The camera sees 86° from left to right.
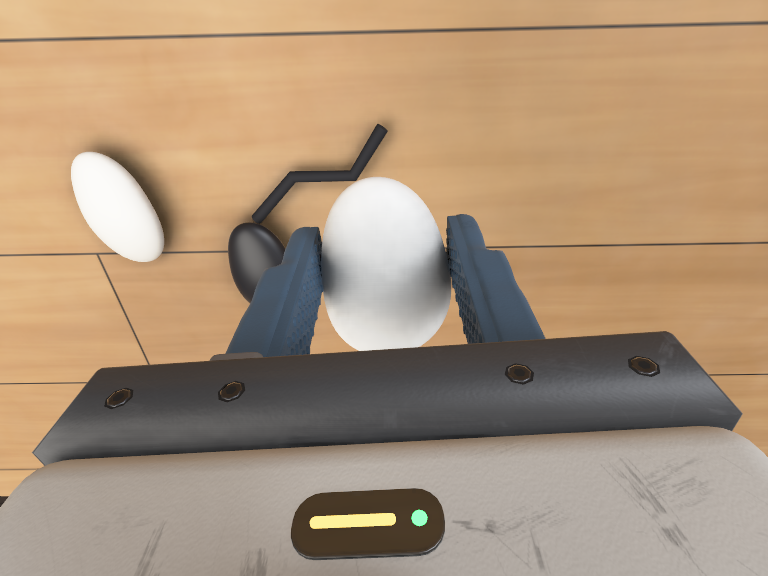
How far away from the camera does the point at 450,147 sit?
27.0 cm

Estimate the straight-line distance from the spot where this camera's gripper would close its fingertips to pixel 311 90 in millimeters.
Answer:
142

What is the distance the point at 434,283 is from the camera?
0.148 m

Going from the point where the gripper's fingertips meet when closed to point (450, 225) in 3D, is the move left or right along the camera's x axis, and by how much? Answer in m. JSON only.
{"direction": "right", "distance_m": 0.024}

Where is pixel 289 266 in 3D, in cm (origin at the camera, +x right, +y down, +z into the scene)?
(-3.0, -0.7, 13.2)

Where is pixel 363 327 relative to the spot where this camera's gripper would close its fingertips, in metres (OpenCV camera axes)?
(-0.008, 0.033, -0.006)

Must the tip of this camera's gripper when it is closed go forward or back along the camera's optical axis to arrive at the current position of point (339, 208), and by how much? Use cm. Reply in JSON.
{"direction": "back", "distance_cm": 2.8}

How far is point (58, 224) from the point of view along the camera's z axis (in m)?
0.301

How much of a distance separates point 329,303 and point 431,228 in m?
0.048

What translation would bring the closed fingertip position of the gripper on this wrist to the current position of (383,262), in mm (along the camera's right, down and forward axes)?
(0, 9, -24)

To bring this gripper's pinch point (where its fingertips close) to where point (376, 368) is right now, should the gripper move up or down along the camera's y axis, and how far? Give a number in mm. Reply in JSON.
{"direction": "down", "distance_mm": 32}

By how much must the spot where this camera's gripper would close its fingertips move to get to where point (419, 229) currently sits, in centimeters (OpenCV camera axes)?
(1.2, -0.2, -2.5)

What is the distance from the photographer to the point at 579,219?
298 millimetres

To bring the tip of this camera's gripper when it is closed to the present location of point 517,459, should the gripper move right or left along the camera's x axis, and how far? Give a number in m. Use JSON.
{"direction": "right", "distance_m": 0.018}

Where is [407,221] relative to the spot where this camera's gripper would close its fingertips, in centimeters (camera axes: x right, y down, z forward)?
(0.7, -0.4, -2.8)

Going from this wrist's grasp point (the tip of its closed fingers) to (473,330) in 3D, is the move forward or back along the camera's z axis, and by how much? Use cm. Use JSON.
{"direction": "back", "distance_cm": 5.3}

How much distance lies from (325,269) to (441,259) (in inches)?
1.63

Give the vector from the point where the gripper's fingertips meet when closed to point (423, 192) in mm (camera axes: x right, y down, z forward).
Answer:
(27, -49, 124)

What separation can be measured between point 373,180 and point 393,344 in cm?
6.7

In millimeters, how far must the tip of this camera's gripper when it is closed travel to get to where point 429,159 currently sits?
134
